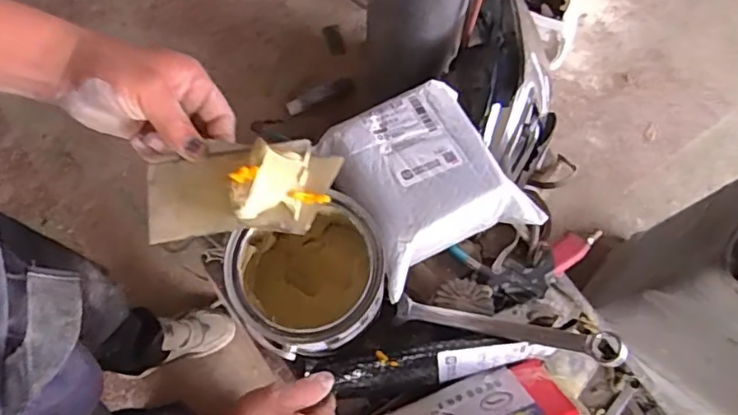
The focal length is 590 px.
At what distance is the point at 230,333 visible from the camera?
135.5cm

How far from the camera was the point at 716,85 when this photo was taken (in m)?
1.620

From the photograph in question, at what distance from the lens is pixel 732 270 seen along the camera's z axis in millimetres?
813

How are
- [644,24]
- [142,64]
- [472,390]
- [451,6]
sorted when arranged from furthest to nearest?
[644,24] > [451,6] > [472,390] > [142,64]

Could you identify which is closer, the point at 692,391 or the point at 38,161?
the point at 692,391

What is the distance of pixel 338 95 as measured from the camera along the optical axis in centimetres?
163.1

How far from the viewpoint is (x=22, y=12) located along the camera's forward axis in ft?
1.413

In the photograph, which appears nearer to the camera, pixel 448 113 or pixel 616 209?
pixel 448 113

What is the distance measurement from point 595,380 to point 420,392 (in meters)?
0.217

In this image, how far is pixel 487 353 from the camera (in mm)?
598

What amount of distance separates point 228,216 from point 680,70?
157.0 centimetres

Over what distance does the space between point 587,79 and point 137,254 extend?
49.74 inches

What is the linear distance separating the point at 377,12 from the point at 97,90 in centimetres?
87.7

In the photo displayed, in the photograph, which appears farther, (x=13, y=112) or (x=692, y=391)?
(x=13, y=112)

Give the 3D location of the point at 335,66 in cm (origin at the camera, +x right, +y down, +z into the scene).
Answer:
(-9.2, -38.8, 161.1)

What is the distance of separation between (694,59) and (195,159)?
1601 millimetres

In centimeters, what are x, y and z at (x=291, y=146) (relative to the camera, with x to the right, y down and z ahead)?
(-6.4, -5.0, 48.4)

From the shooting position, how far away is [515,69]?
1122mm

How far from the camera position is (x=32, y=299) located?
14.19 inches

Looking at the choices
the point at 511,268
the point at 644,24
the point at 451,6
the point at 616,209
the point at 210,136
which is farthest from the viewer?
the point at 644,24

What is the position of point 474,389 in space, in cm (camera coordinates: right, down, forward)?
(11.0, 19.1, 61.3)

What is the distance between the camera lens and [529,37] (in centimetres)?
120.5

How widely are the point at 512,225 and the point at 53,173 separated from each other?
4.302ft
